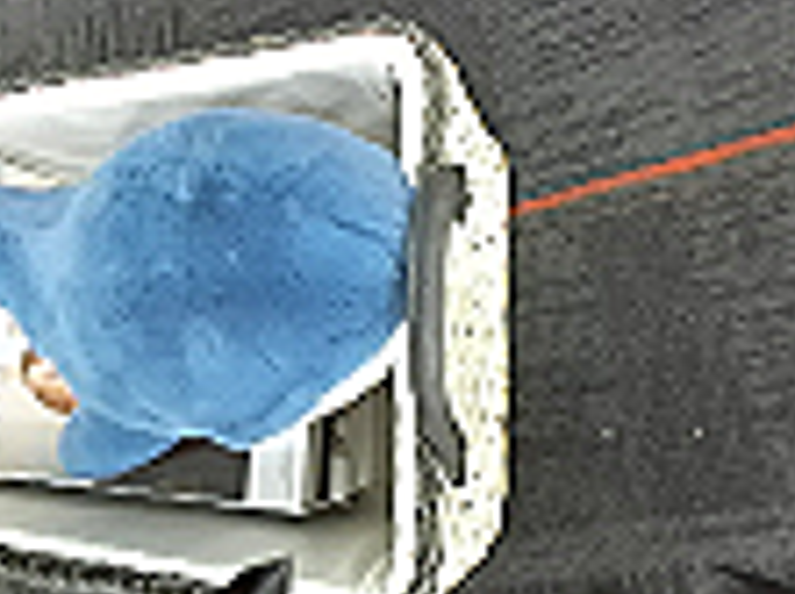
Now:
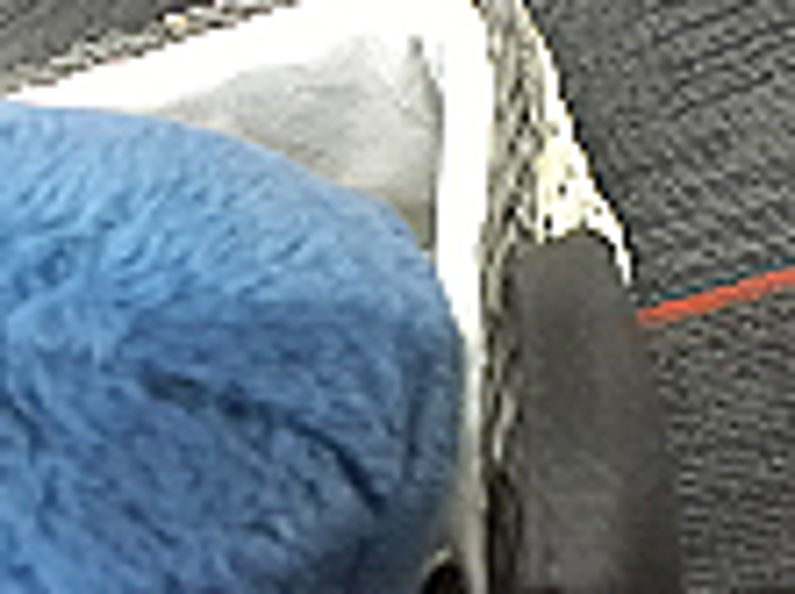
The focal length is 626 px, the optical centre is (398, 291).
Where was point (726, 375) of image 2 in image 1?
[559, 243]
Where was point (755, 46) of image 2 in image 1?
[592, 40]
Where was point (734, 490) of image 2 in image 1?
[557, 306]
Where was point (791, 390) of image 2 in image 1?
[591, 251]
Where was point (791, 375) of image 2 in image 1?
[592, 243]
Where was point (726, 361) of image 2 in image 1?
[559, 235]
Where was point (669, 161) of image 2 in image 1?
[537, 113]
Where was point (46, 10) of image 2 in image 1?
out of view
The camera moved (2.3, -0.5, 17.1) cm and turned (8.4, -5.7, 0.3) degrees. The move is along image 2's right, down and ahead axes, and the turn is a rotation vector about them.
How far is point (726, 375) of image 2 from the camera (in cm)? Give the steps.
In image 1: (559, 243)
Lens distortion: small
With the camera's turn undone = (559, 243) rotated by (-8.4, 5.7, -0.3) degrees = (627, 334)
Disparity in x = 627 - 726 = -99 px
Pixels from centre = 627 - 398 = 229 px
Depth = (focal length * move right - pixels from centre * move ahead) / disparity = (626 * 2.3 - 229 * 17.1) / (-99) = (1439.8 - 3915.9) / (-99) = -2476.1 / (-99) = 25.0 cm
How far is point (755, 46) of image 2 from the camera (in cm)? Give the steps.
In image 1: (592, 40)
Lens distortion: small
With the camera's turn undone = (592, 40) rotated by (-8.4, 5.7, -0.3) degrees = (651, 133)
Disparity in x = 651 - 755 = -104 px
Pixels from centre = 651 - 398 = 253 px
Depth = (focal length * move right - pixels from centre * move ahead) / disparity = (626 * 2.3 - 253 * 17.1) / (-104) = (1439.8 - 4326.3) / (-104) = -2886.5 / (-104) = 27.8 cm
